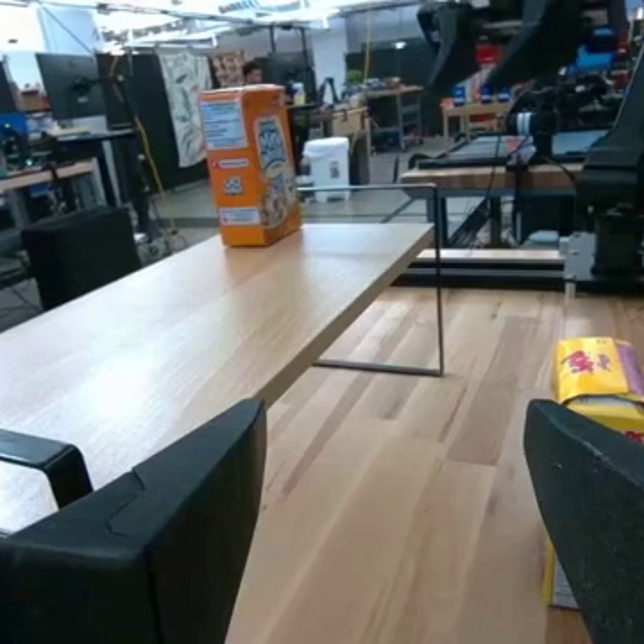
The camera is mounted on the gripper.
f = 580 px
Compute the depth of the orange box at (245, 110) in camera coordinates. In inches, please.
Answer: 17.2
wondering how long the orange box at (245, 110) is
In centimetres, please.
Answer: 11.8
